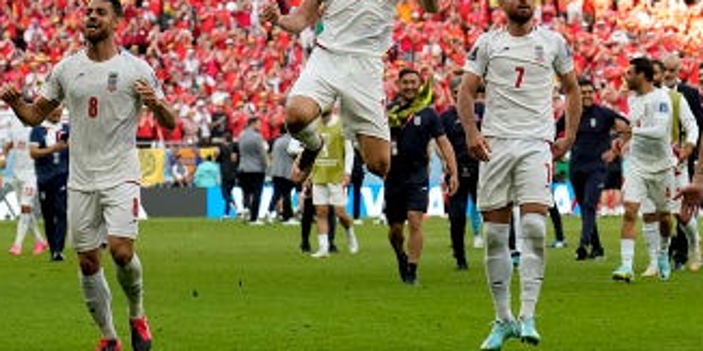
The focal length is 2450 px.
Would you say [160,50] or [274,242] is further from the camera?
[160,50]

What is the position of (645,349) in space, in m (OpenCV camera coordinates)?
(2.07, 1.23, 17.42)

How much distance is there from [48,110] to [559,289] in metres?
9.01

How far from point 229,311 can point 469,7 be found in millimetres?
38525

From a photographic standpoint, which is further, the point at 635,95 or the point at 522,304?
the point at 635,95

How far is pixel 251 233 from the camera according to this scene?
137 ft

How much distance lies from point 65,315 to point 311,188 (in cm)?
1244

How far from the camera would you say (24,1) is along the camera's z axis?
56666 mm

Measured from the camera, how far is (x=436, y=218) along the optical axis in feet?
160

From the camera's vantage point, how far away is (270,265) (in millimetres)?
30997

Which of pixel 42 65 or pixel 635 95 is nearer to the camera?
pixel 635 95

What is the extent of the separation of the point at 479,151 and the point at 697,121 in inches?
437

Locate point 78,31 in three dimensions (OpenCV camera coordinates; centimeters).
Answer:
(-619, -328, 5546)

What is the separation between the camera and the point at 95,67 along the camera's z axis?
55.0 ft

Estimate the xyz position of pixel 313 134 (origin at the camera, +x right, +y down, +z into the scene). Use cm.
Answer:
(-27, -29, 1727)

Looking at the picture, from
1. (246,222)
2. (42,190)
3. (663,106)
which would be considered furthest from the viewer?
(246,222)

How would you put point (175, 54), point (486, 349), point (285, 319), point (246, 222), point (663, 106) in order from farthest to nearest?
point (175, 54), point (246, 222), point (663, 106), point (285, 319), point (486, 349)

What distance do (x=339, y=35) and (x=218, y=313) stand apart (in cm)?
527

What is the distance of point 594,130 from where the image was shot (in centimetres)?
2991

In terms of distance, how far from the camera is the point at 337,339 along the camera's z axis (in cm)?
1873

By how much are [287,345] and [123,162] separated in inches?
86.6

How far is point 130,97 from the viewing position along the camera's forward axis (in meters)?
16.8

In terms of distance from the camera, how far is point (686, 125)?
89.1ft
